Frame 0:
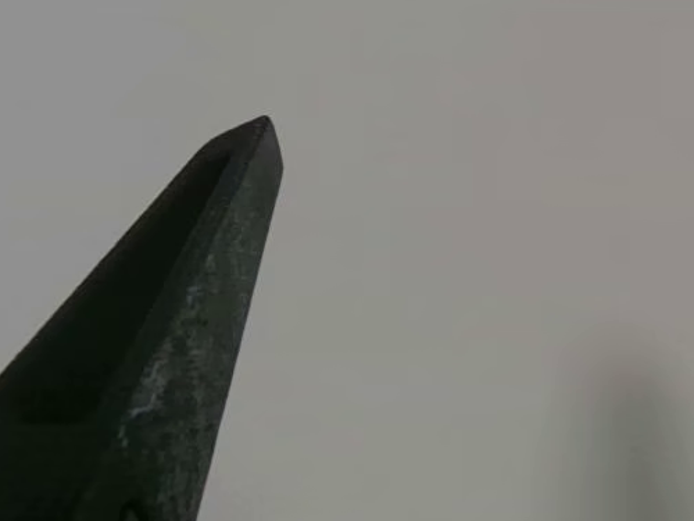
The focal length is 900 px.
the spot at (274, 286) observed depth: 9.3 inches
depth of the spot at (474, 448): 7.7 inches
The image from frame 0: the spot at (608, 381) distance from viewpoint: 7.8 inches
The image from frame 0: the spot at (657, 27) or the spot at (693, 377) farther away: the spot at (657, 27)
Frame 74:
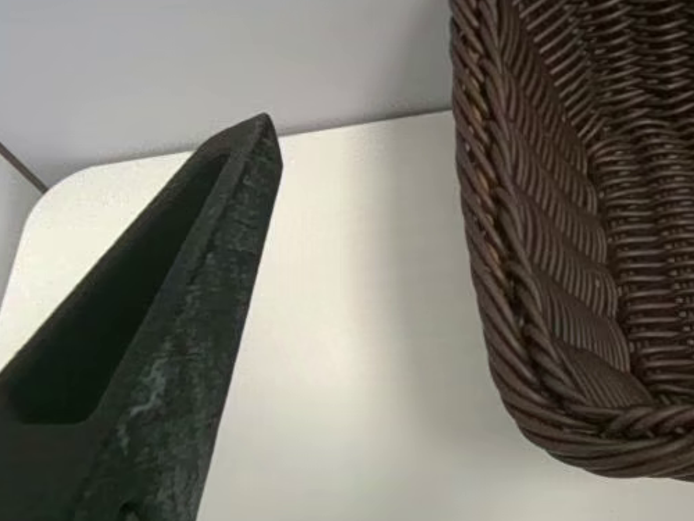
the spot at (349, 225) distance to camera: 15.3 inches
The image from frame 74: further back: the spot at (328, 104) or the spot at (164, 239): the spot at (328, 104)
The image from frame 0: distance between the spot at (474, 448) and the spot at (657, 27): 6.1 inches
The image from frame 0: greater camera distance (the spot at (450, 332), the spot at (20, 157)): the spot at (20, 157)
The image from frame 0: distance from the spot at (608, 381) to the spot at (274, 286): 3.5 inches
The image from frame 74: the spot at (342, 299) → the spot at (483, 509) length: 4.1 inches
